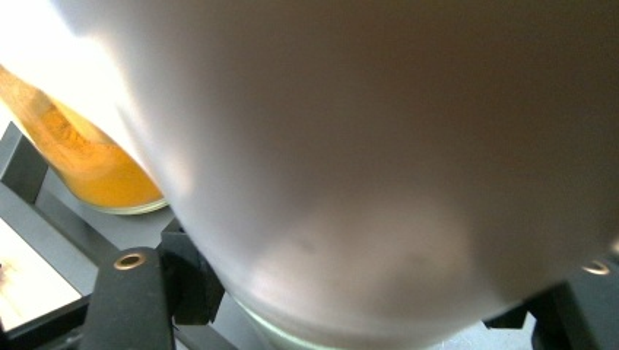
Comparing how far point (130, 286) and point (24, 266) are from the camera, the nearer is point (130, 286).
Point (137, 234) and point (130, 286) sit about 11.7 centimeters from each other.
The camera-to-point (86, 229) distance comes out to 16.4 centimeters.
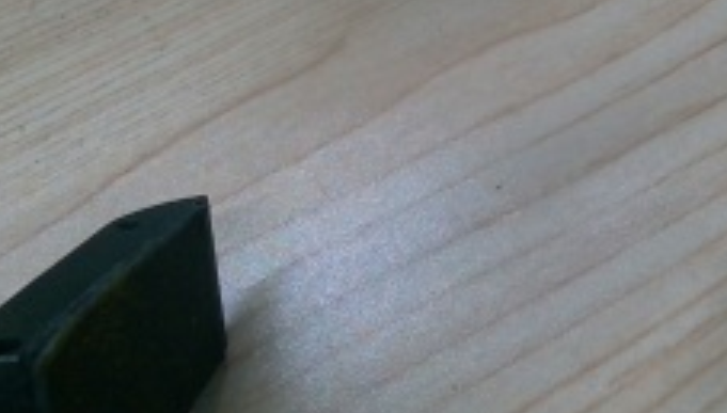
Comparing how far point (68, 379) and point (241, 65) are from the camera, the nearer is point (68, 379).
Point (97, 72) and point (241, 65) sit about 2.9 centimeters from each other.
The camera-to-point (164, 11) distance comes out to 15.7 centimeters.
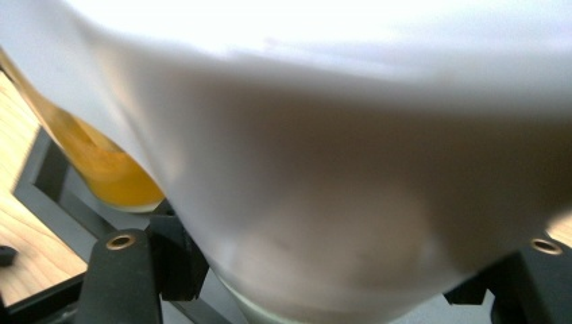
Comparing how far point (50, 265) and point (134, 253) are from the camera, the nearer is point (134, 253).
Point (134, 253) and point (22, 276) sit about 30.6 centimeters from each other.
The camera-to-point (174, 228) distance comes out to 7.3 centimeters.
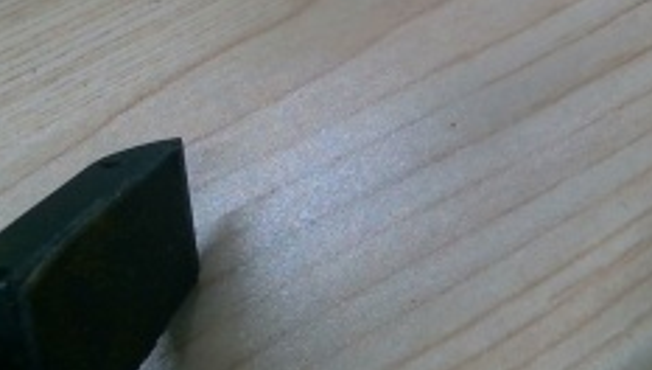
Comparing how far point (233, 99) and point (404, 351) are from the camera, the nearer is point (404, 351).
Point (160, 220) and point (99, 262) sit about 1.4 centimeters from each other.
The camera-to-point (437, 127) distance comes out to 13.2 centimeters.
